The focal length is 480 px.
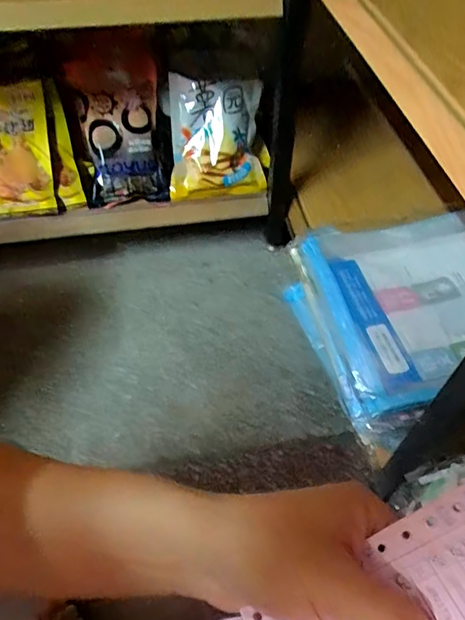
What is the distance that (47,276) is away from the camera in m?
0.869

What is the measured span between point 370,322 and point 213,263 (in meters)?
0.393

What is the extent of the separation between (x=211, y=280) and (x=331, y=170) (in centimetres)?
29.7

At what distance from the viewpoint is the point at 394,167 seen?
0.879 metres

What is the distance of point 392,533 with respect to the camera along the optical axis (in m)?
0.209

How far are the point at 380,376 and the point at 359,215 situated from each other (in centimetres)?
47.5

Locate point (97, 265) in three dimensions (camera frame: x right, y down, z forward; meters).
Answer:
(-0.244, -0.079, 0.872)

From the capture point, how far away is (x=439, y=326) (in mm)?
600

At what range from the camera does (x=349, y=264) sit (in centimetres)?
60.7

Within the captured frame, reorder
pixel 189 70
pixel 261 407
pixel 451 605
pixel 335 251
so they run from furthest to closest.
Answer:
pixel 189 70 → pixel 261 407 → pixel 335 251 → pixel 451 605

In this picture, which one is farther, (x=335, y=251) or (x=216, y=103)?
(x=216, y=103)

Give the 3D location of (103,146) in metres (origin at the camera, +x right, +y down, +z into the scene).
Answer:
(-0.224, -0.283, 0.838)

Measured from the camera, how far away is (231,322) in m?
0.833

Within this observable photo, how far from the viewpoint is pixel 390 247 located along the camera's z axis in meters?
0.634

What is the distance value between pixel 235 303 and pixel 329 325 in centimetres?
26.6

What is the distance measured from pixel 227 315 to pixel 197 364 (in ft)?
0.345

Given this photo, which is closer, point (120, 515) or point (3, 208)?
point (120, 515)

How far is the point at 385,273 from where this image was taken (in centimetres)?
62.3

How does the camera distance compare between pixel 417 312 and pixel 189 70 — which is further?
pixel 189 70

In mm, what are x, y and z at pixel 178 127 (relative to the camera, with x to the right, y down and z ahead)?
(-97, -327, 867)

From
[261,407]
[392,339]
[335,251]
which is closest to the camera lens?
[392,339]

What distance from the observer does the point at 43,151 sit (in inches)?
30.44

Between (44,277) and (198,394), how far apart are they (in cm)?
35.5
